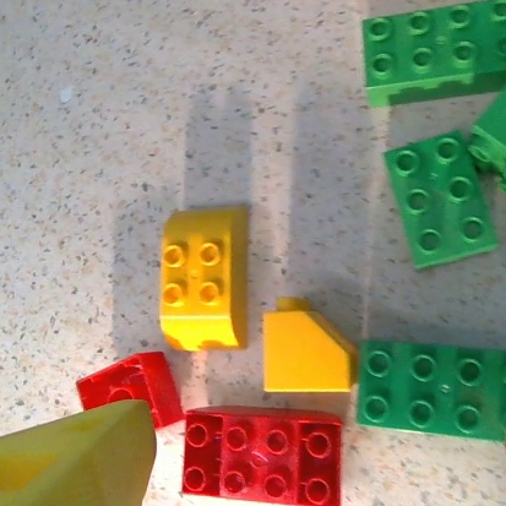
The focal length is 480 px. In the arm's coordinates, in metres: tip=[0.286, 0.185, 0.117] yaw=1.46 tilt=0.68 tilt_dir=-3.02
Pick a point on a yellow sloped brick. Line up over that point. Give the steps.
Yellow sloped brick: pixel (305, 352)
Where the gripper would land: (373, 384)
Offset right in the picture ≈ -0.023 m
Offset up in the picture ≈ 0.011 m
Picture right, in the arm's axes = (cos(yaw), sin(yaw)) = (cos(1.46), sin(1.46)) = (0.111, 0.994)
Picture up, in the arm's axes = (-sin(yaw), cos(yaw)) = (-0.994, 0.111)
Move = offset right × picture right + offset up × picture up = -0.023 × (0.111, 0.994) + 0.011 × (-0.994, 0.111) = (-0.013, -0.022) m
Goal = tip + move = (0.286, 0.185) + (-0.013, -0.022) = (0.273, 0.163) m
Distance to move = √((-0.013)² + (-0.022)²) = 0.026 m
Lined up before moving (within 0.02 m)? 0.026 ≥ 0.02, so no
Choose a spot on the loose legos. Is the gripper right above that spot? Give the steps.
Loose legos: pixel (440, 199)
Where the gripper would land: (373, 384)
Offset right in the picture ≈ 0.028 m
Offset up in the picture ≈ 0.068 m
Picture right, in the arm's axes = (cos(yaw), sin(yaw)) = (cos(1.46), sin(1.46)) = (0.111, 0.994)
Picture up, in the arm's axes = (-sin(yaw), cos(yaw)) = (-0.994, 0.111)
Move = offset right × picture right + offset up × picture up = 0.028 × (0.111, 0.994) + 0.068 × (-0.994, 0.111) = (-0.064, 0.035) m
Goal = tip + move = (0.286, 0.185) + (-0.064, 0.035) = (0.222, 0.220) m
Distance to move = √((-0.064)² + 0.035²) = 0.073 m
Lined up (within 0.02 m)? 0.073 ≥ 0.02, so no
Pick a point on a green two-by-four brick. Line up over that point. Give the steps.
Green two-by-four brick: pixel (447, 386)
Where the gripper would land: (373, 384)
Offset right in the picture ≈ 0.026 m
Offset up in the picture ≈ -0.001 m
Picture right, in the arm's axes = (cos(yaw), sin(yaw)) = (cos(1.46), sin(1.46)) = (0.111, 0.994)
Picture up, in the arm's axes = (-sin(yaw), cos(yaw)) = (-0.994, 0.111)
Move = offset right × picture right + offset up × picture up = 0.026 × (0.111, 0.994) + (-0.001) × (-0.994, 0.111) = (0.004, 0.026) m
Goal = tip + move = (0.286, 0.185) + (0.004, 0.026) = (0.290, 0.211) m
Distance to move = √(0.004² + 0.026²) = 0.026 m
Lined up before moving (within 0.02 m)? 0.026 ≥ 0.02, so no
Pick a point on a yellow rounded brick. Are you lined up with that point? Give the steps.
Yellow rounded brick: pixel (206, 276)
Where the gripper would land: (373, 384)
Offset right in the picture ≈ -0.067 m
Offset up in the picture ≈ 0.043 m
Picture right, in the arm's axes = (cos(yaw), sin(yaw)) = (cos(1.46), sin(1.46)) = (0.111, 0.994)
Picture up, in the arm's axes = (-sin(yaw), cos(yaw)) = (-0.994, 0.111)
Move = offset right × picture right + offset up × picture up = -0.067 × (0.111, 0.994) + 0.043 × (-0.994, 0.111) = (-0.050, -0.062) m
Goal = tip + move = (0.286, 0.185) + (-0.050, -0.062) = (0.236, 0.123) m
Distance to move = √((-0.050)² + (-0.062)²) = 0.080 m
Lined up (within 0.02 m)? 0.080 ≥ 0.02, so no
